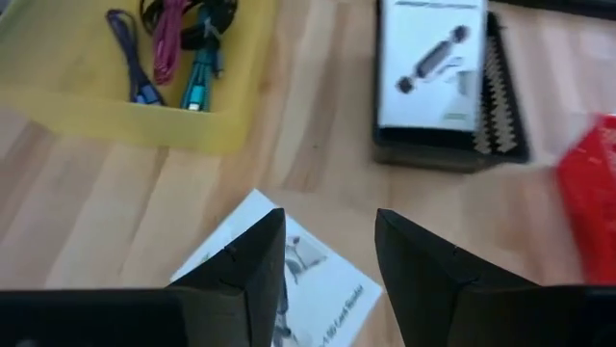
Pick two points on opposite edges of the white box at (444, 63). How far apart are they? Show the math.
Actual size ≈ 7.6 cm
Opposite edges: (380, 61), (482, 65)
Apparent size = √((482 - 380)² + (65 - 61)²) = 102 px
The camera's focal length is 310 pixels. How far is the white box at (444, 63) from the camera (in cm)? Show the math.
Depth = focal length × actual size / apparent size = 310 × 7.6 / 102 = 23.1 cm
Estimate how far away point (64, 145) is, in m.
0.254
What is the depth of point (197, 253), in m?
0.211
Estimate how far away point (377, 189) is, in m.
0.256
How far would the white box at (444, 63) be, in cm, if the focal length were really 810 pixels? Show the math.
Depth = focal length × actual size / apparent size = 810 × 7.6 / 102 = 60.4 cm
